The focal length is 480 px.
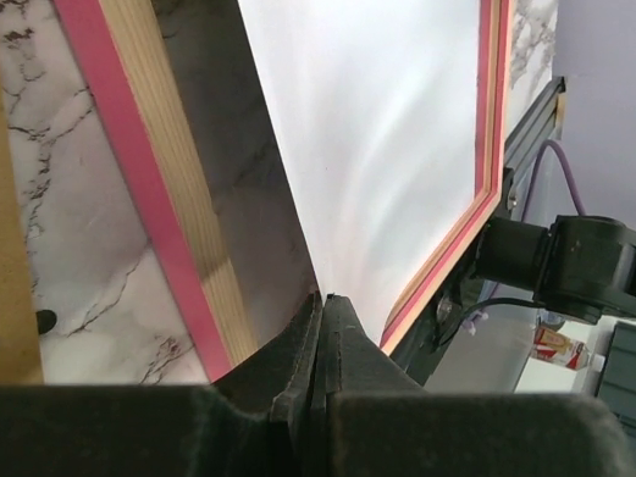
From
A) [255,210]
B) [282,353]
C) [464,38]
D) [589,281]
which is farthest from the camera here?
[589,281]

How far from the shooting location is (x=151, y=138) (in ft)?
0.453

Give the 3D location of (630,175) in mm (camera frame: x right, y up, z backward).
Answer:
(432, 88, -631)

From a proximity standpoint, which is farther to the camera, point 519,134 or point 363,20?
point 519,134

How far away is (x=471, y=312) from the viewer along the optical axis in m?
0.499

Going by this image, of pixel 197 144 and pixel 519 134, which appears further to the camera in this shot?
pixel 519 134

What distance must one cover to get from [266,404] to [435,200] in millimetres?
308

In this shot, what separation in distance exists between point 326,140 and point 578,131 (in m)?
0.555

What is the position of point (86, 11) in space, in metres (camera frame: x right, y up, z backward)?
(-0.058, 0.057, -0.124)

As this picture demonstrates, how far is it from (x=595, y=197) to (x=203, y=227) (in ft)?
2.262

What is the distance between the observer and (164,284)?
0.587 feet

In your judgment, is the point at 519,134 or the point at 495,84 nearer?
the point at 495,84

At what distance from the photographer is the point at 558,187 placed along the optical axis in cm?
69.8

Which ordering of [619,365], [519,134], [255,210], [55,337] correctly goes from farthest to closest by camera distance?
[619,365]
[519,134]
[255,210]
[55,337]

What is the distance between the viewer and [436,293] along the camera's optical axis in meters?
0.403

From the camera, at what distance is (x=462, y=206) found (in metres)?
0.407

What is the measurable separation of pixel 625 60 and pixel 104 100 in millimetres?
624

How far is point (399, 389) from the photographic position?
75mm

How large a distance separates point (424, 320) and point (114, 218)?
301 millimetres

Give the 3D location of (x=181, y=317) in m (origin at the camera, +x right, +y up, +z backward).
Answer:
(-0.053, -0.031, -0.189)

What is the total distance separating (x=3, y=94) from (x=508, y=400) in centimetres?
13.9

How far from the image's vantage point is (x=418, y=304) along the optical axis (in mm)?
333

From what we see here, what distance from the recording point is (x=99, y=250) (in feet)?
0.511
